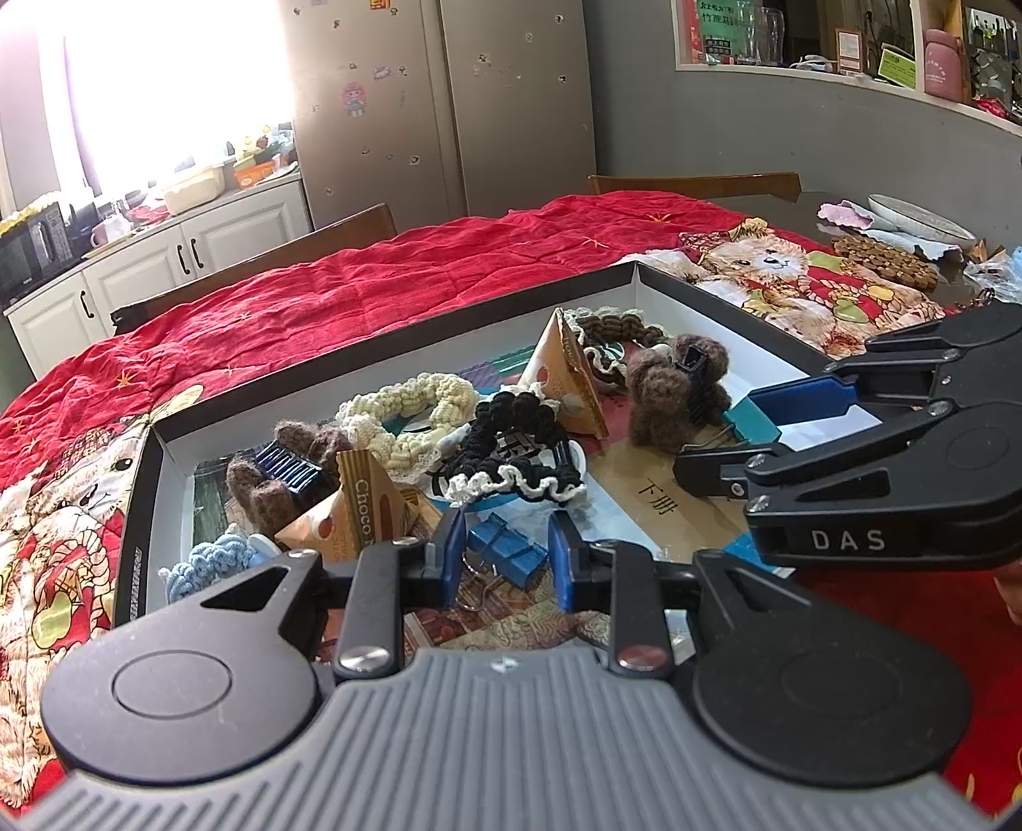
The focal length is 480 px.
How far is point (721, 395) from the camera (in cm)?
19.9
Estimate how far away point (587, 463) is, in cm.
20.1
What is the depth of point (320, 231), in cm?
62.9
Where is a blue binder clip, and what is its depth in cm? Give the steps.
Position in the image: (505, 551)
Edges: (494, 567), (516, 531)
Span in pixels = √((516 - 494)² + (567 - 531)²) = 42 px
True span ≈ 1.5 cm
Depth = focal length × true span / span in pixels = 480 × 1.5 / 42 = 17.1 cm
